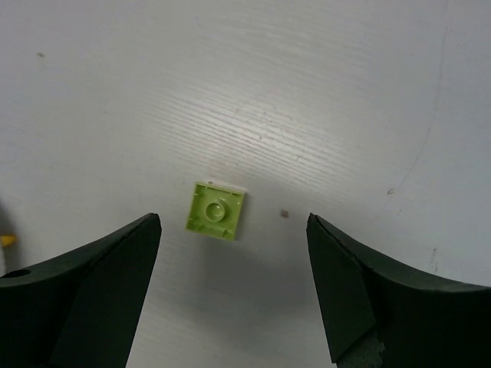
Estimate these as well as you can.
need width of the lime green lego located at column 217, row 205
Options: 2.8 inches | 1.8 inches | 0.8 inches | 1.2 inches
1.2 inches
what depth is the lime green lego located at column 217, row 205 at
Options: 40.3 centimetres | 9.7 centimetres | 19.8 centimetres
19.8 centimetres
